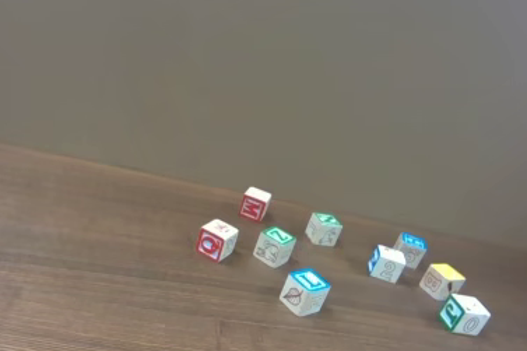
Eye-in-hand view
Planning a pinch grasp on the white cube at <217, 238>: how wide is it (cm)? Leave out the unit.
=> 3.9
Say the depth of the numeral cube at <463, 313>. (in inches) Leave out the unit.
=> 17.7
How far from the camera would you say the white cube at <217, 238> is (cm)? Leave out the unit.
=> 45.7
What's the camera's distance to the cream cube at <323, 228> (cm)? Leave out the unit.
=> 54.9
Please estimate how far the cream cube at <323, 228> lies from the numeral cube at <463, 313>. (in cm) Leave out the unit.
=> 17.6
